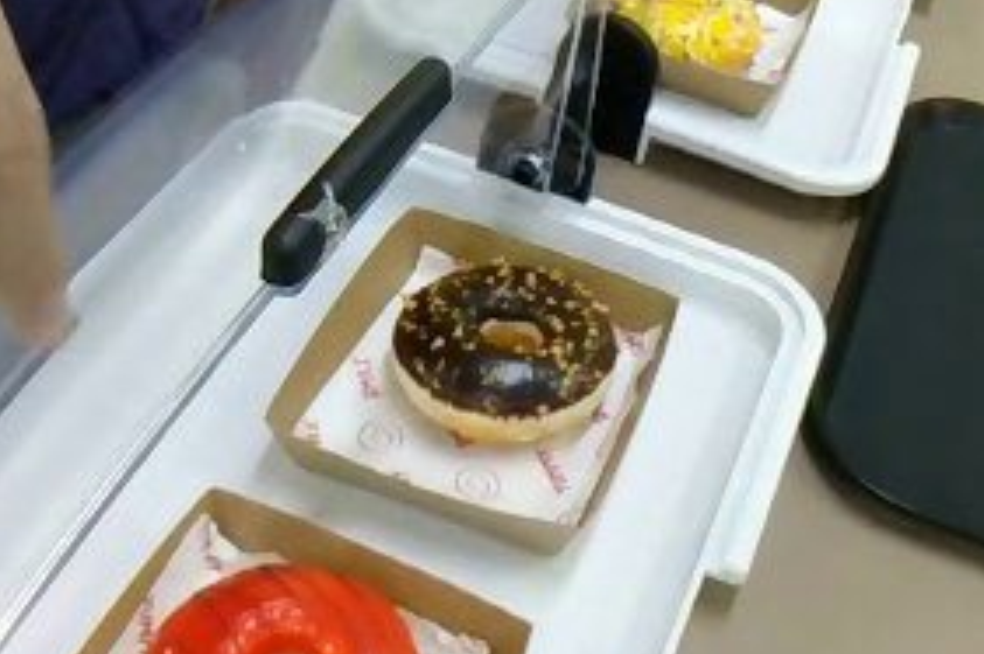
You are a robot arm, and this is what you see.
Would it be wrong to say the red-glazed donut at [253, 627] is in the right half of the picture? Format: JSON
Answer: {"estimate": "yes"}
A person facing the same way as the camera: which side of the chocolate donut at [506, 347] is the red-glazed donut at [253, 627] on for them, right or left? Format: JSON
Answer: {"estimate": "left"}
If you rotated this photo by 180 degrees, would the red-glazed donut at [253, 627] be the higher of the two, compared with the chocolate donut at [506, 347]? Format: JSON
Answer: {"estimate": "yes"}
